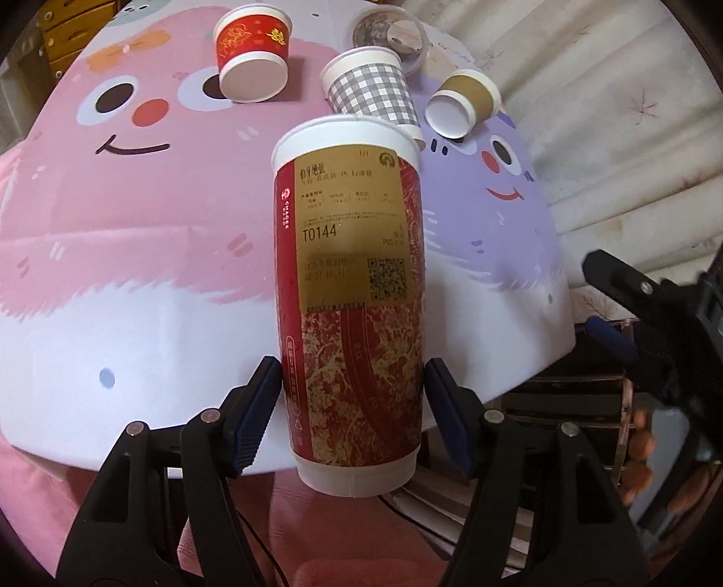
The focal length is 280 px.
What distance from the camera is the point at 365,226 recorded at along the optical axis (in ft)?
0.30

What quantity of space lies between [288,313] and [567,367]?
2.276 feet

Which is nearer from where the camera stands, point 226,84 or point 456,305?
point 226,84

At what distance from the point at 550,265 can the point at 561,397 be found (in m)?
0.42

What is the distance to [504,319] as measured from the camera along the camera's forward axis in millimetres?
261

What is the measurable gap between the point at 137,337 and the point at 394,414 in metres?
0.14

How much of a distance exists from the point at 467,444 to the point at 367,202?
84mm

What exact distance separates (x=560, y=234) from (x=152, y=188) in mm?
552

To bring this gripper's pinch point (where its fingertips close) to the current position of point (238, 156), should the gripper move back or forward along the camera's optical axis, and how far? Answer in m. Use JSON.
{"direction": "forward", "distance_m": 0.032}

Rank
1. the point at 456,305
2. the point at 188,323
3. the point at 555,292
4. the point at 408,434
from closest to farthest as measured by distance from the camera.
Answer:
the point at 408,434, the point at 188,323, the point at 456,305, the point at 555,292

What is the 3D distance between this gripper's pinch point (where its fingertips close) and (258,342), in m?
0.06

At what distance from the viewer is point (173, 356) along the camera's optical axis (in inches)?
5.01

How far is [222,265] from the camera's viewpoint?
14.9 centimetres

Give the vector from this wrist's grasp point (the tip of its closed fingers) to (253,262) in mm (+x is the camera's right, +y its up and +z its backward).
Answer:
(-61, 49, -27)

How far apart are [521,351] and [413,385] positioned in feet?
0.78

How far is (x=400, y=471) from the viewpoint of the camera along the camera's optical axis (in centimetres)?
9.1

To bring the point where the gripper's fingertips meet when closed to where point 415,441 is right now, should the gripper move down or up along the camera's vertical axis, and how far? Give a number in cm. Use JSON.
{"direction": "down", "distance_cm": 2.9}

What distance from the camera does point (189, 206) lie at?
5.69 inches

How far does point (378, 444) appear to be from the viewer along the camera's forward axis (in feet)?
0.29

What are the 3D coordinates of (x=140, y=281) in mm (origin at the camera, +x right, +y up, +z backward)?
(-125, 3, -125)

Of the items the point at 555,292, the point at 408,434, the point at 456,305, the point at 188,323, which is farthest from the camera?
the point at 555,292

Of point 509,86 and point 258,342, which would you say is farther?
point 509,86

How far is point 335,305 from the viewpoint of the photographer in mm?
90

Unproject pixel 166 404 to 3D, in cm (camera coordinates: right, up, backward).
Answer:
(-10.7, -6.7, -11.9)

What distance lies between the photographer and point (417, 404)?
0.10 m

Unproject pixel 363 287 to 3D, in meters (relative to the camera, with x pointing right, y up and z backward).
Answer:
(0.002, 0.000, -0.090)
